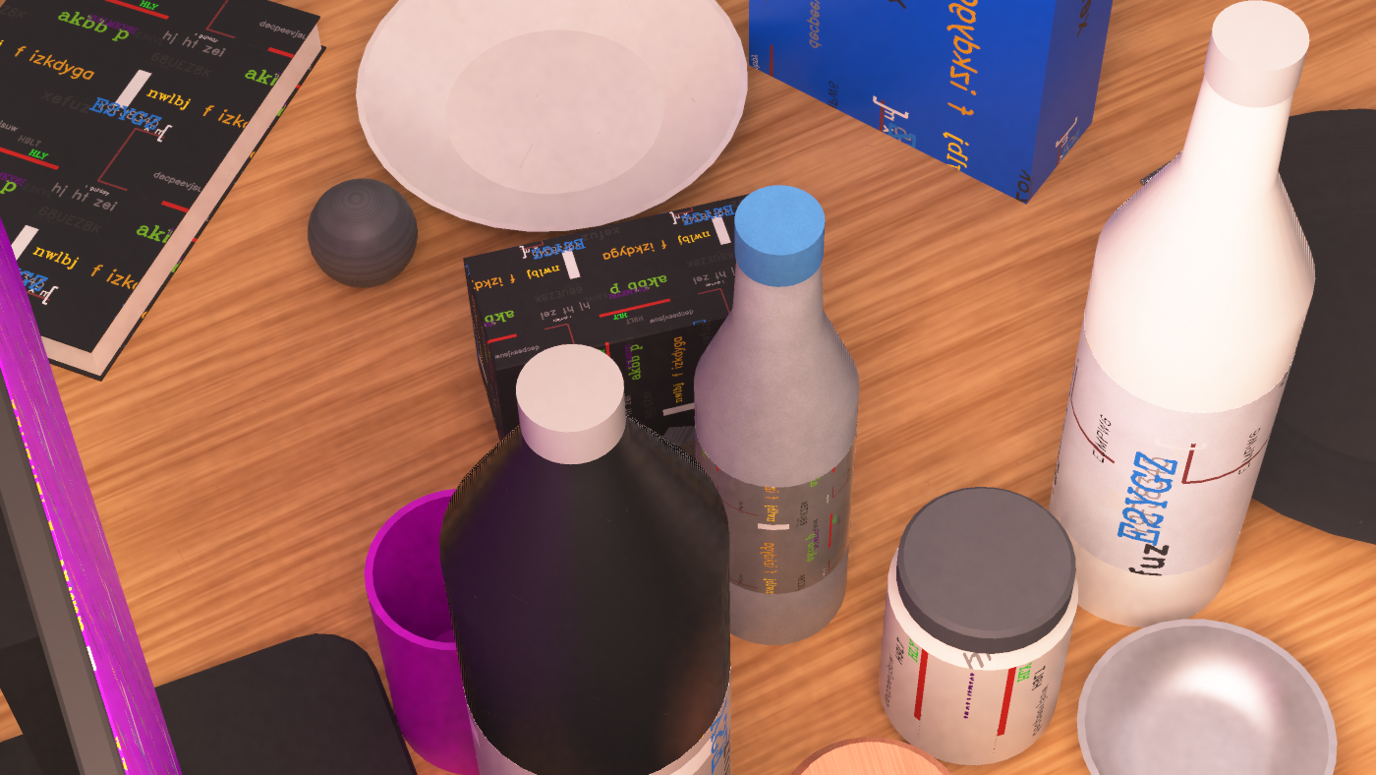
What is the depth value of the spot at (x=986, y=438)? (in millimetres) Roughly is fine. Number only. 1058
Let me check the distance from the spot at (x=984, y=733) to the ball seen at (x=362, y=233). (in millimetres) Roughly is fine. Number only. 345
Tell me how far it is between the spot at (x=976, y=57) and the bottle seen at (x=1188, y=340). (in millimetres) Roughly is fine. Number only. 265
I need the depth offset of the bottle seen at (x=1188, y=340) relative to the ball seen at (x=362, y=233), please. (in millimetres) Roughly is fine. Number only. -223
